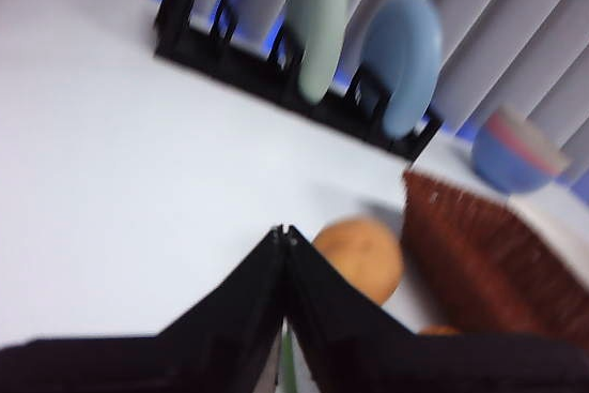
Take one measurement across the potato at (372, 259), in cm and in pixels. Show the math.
Actual size ~ 5.9 cm
Edges: (335, 222), (398, 285)
Size in the image = sqrt((398 - 335)**2 + (285 - 222)**2) = 89 px
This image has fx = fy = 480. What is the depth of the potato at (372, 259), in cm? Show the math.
Distance from the camera = focal length * actual size / size in the image = 480 * 5.9 / 89 = 31.8 cm
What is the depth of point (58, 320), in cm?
23.9
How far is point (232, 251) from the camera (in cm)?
34.8
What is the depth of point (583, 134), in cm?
106.0
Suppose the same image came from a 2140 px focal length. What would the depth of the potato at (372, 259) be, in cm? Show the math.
Distance from the camera = focal length * actual size / size in the image = 2140 * 5.9 / 89 = 141.9 cm
